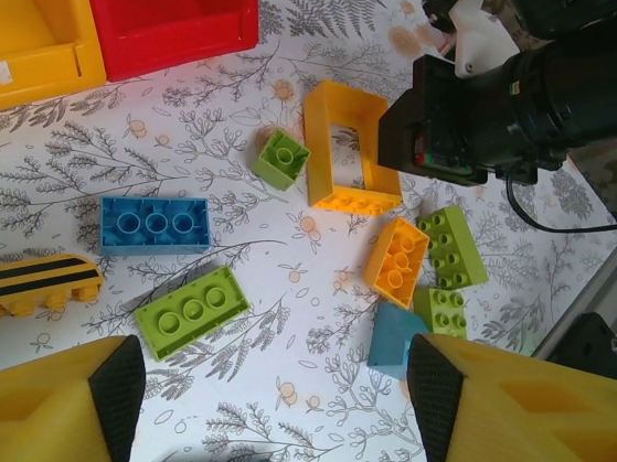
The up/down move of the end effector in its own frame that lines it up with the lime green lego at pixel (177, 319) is 0.10 m down.
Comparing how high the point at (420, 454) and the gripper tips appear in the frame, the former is lower.
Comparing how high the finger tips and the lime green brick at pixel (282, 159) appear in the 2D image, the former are lower.
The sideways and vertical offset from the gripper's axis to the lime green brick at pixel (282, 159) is 0.01 m right and 0.04 m down.
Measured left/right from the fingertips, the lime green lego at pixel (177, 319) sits 0.06 m left.
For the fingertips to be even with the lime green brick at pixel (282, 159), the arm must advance 0.23 m.
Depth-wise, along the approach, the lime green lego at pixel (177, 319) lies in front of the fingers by 0.13 m.
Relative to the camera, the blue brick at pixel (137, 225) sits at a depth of 0.25 m.
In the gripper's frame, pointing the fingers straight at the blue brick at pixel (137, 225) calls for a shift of 0.08 m left and 0.05 m down.
